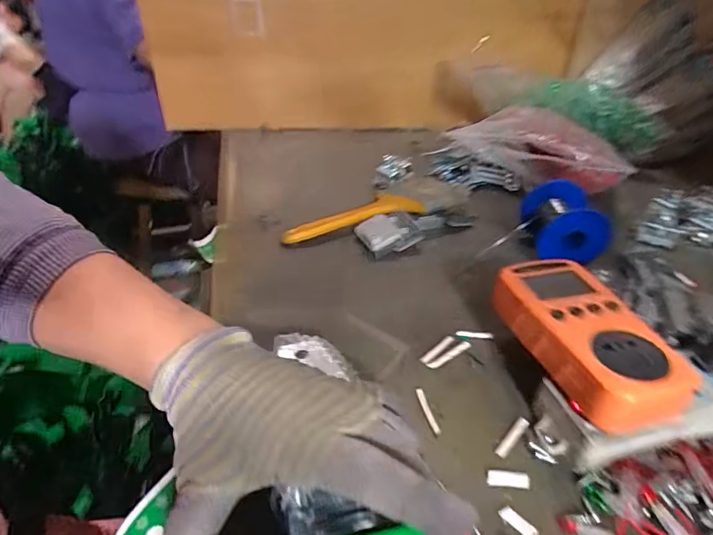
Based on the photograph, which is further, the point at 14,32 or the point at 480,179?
the point at 14,32

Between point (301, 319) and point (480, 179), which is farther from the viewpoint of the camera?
point (480, 179)

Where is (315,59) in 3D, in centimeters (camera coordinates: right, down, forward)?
(-5.1, -26.0, 58.6)

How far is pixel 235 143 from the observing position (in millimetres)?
700

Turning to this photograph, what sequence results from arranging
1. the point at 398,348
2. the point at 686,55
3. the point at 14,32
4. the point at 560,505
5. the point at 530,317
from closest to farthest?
the point at 560,505
the point at 530,317
the point at 398,348
the point at 686,55
the point at 14,32

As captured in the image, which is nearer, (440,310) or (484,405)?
(484,405)

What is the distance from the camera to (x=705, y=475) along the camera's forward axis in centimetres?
26.7

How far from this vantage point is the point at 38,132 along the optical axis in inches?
56.81

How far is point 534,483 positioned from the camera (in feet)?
0.88

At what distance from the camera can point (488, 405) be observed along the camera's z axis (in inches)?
12.35

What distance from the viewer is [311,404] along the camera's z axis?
0.717 ft

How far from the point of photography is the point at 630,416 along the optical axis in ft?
0.82

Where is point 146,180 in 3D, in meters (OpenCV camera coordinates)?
(-0.480, -0.198, 1.080)

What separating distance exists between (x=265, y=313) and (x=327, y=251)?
0.356ft

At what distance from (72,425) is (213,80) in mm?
635

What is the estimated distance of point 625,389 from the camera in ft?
0.79

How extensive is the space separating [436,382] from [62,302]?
24.1cm

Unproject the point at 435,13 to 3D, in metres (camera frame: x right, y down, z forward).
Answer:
(0.107, -0.344, 0.632)

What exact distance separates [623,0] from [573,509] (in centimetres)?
72.6

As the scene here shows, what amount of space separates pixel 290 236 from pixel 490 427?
0.25m

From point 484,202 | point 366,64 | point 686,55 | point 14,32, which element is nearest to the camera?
point 484,202

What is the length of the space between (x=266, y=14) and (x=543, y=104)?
38.5cm

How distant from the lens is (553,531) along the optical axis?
0.25 metres
